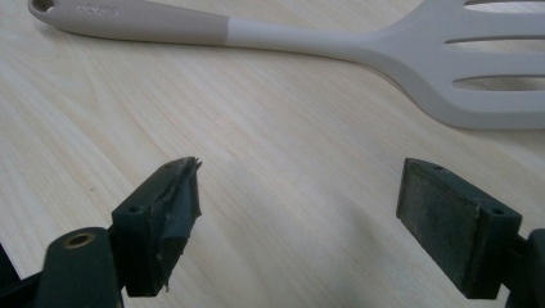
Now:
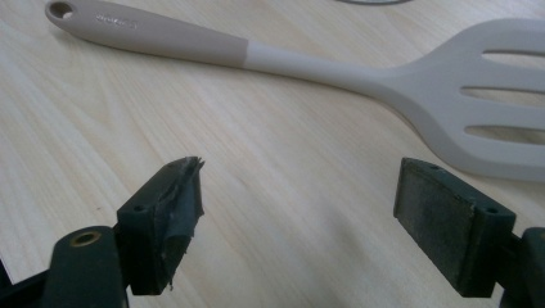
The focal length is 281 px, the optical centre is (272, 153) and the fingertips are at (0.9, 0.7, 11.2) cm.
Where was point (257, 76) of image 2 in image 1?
[241, 53]
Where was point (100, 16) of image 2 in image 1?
[81, 5]
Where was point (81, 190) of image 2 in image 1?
[74, 173]
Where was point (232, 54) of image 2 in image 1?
[213, 32]
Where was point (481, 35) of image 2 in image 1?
out of view
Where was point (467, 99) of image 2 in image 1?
[452, 53]
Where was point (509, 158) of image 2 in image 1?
[501, 108]
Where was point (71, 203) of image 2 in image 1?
[65, 186]
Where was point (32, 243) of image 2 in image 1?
[30, 226]
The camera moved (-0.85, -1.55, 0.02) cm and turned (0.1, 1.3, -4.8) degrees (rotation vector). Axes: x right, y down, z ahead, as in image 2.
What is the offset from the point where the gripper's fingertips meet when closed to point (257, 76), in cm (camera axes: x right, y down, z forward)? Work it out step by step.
Same point in image 1: (241, 53)
Lens distortion: small
With the camera's turn undone = (241, 53) rotated by (-0.1, -1.3, 4.8) degrees = (243, 51)
Parallax in y = 51 - 76 = -25 px
Pixels from centre = 51 - 153 = -102 px
Depth = (focal length * move down - pixels from centre * move ahead) / parallax = (281 * (-1.55) - (-102) * 0.02) / (-25) = (-435.55 - (-2.04)) / (-25) = -433.51 / (-25) = 17.3 cm
Right of the camera = (x - centre x) * depth / focal length = (257 - 272) * 17.3 / 281 = -0.9 cm
Down from the camera = (y - centre y) * depth / focal length = (76 - 153) * 17.3 / 281 = -4.7 cm
Offset = (right, down, depth) - fingertips = (-0.9, -4.7, 17.3) - (0.9, 0.7, 11.2) = (-1.8, -5.4, 6.1) cm
Between the fingers? no
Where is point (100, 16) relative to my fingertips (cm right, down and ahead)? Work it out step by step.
Same point in image 1: (81, 5)
Lens distortion: small
With the camera's turn undone = (81, 5) rotated by (-0.1, -1.3, 4.8) degrees = (85, -13)
Parallax in y = -13 - 16 = -29 px
Pixels from centre = -13 - 153 = -166 px
Depth = (focal length * move down - pixels from centre * move ahead) / parallax = (281 * (-1.55) - (-166) * 0.02) / (-29) = (-435.55 - (-3.32)) / (-29) = -432.23 / (-29) = 14.9 cm
Right of the camera ≈ -9.2 cm
Down from the camera ≈ -7.4 cm
Offset = (right, down, depth) - fingertips = (-9.2, -7.4, 14.9) - (0.9, 0.7, 11.2) = (-10.1, -8.1, 3.7) cm
Between the fingers? no
